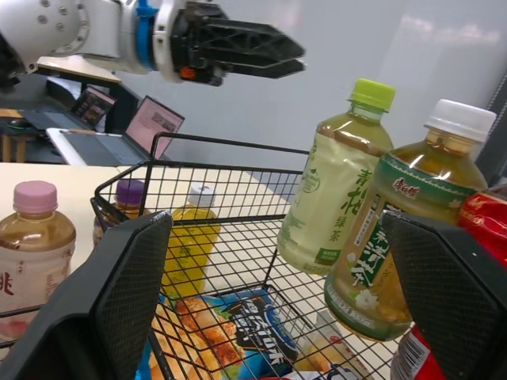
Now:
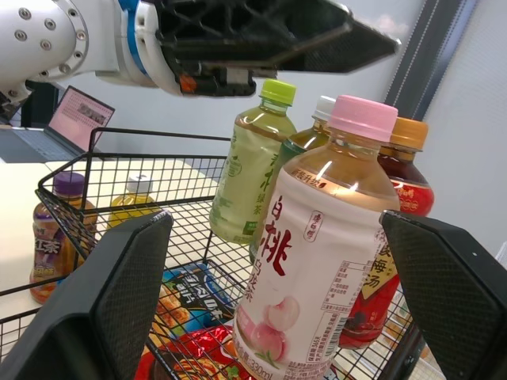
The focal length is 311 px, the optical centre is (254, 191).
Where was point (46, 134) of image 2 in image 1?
[123, 140]
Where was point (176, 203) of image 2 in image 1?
[239, 220]
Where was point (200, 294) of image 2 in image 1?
[259, 330]
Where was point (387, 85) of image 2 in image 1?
[487, 95]
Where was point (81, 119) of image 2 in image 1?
[154, 127]
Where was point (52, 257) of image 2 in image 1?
hidden
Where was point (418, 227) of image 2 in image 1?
on the gripper
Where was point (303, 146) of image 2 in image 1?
[410, 165]
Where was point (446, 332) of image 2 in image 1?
on the gripper
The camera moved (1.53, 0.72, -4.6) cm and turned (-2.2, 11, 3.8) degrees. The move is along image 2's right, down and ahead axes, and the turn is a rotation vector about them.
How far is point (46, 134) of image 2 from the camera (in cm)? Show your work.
In image 1: (123, 140)
Lens distortion: small
Corrected for the turn = (123, 140) rotated by (2.2, -11, -3.8) degrees = (40, 133)
Disparity in x = 40 - 46 = -6 px, too small to triangulate
Depth by eye ≈ 117.7 cm
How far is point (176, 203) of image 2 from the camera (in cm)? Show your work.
In image 1: (239, 220)
Lens distortion: small
Corrected for the turn = (239, 220) rotated by (2.2, -11, -3.8) degrees = (180, 212)
Disparity in y = 212 - 203 = 9 px, too small to triangulate
Depth by eye ≈ 35.0 cm
